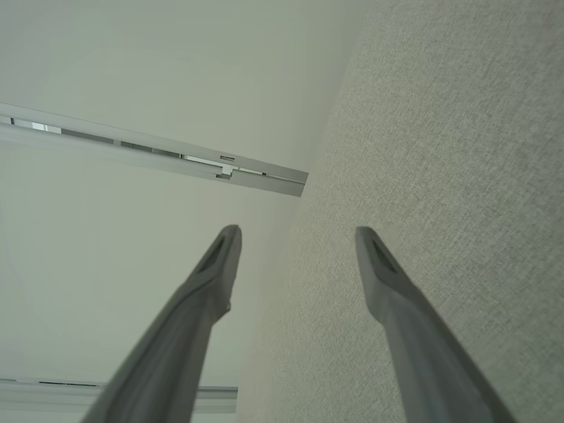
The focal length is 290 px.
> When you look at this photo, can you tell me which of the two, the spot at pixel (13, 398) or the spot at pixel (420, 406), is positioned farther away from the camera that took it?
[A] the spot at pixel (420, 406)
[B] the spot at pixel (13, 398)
[B] the spot at pixel (13, 398)
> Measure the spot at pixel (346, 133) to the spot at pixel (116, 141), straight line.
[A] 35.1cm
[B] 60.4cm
[B] 60.4cm
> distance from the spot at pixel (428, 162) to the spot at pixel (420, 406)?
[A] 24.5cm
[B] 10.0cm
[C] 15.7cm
[C] 15.7cm
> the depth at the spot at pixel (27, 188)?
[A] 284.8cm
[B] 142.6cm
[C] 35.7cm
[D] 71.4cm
[D] 71.4cm
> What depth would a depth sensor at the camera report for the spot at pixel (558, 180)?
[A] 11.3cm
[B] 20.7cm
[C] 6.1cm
[A] 11.3cm
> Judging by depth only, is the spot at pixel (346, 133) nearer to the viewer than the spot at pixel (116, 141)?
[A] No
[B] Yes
[B] Yes
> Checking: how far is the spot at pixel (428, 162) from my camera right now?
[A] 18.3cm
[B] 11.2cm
[A] 18.3cm
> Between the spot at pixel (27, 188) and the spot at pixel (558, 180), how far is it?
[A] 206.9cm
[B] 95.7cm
[B] 95.7cm
